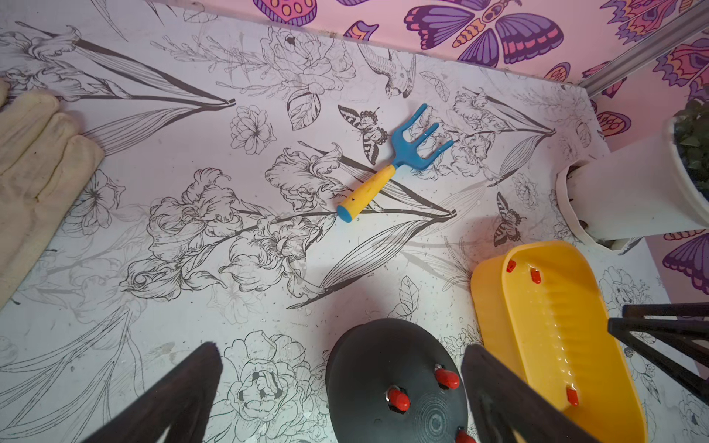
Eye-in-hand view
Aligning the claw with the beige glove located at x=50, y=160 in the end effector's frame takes 27.5cm to the left and 2.8cm up.
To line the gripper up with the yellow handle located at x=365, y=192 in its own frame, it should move 3.0cm to the right and 2.8cm down.
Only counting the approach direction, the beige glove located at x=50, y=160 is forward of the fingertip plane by 16.8cm.
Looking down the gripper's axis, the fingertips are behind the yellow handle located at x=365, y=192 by 23.2cm.
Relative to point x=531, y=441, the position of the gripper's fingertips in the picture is higher.
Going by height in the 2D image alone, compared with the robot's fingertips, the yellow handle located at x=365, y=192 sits higher.
